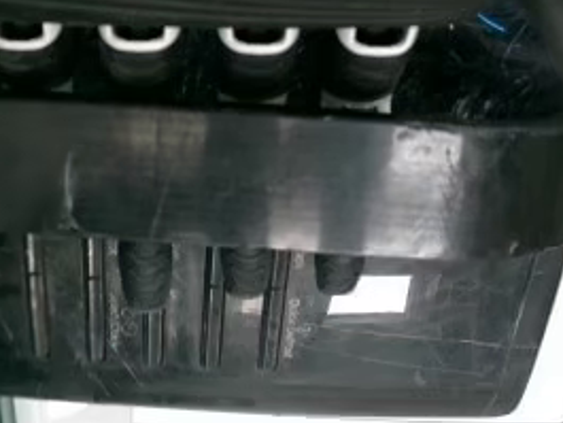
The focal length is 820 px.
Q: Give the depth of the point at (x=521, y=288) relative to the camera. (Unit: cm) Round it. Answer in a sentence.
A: The camera is separated from the point at (x=521, y=288) by 22 centimeters.
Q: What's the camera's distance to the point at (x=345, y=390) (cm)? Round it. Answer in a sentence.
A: From the viewpoint of this photo, the point at (x=345, y=390) is 23 centimeters away.
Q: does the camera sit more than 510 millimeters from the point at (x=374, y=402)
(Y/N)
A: N
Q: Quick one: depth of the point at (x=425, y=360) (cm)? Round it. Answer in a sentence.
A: Measured from the camera, the point at (x=425, y=360) is 23 centimeters away.
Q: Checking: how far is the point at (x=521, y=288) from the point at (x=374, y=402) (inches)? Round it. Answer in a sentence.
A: The Euclidean distance from the point at (x=521, y=288) to the point at (x=374, y=402) measures 2 inches.
